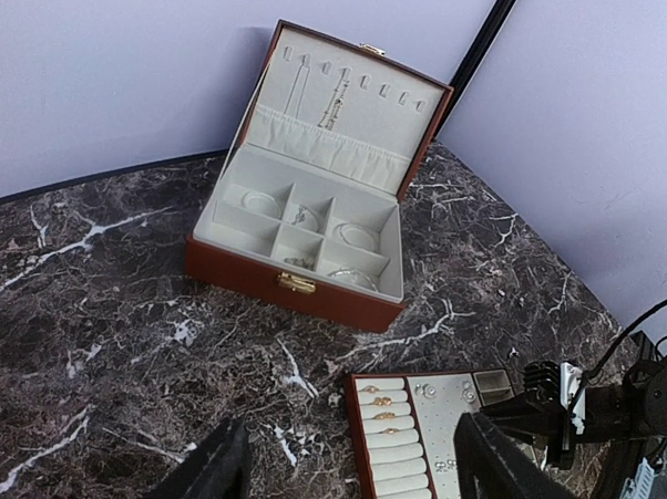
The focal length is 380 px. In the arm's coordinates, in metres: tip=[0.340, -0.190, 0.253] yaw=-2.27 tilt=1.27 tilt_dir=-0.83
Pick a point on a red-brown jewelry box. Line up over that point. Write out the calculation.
Red-brown jewelry box: at (296, 232)
Spot straight below the gripper: below the image
Gap right in the image: about 0.015 m
Gap up in the image: about 0.294 m
Image right, in the arm's axes = (cos(yaw), sin(yaw)) = (cos(-2.27), sin(-2.27)) = (-0.644, -0.765)
Image up, in the arm's axes = (-sin(yaw), cos(yaw)) = (0.765, -0.644)
Move = gap right * image right + gap up * image up = 0.015 * (-0.644, -0.765) + 0.294 * (0.765, -0.644) = (0.215, -0.201) m
Target = tip + move = (0.340, -0.190) + (0.215, -0.201) = (0.555, -0.391) m
Length of the move = sqrt(0.215^2 + (-0.201)^2) = 0.294 m
Lined up before moving (within 0.02 m)? 0.294 >= 0.02, so no
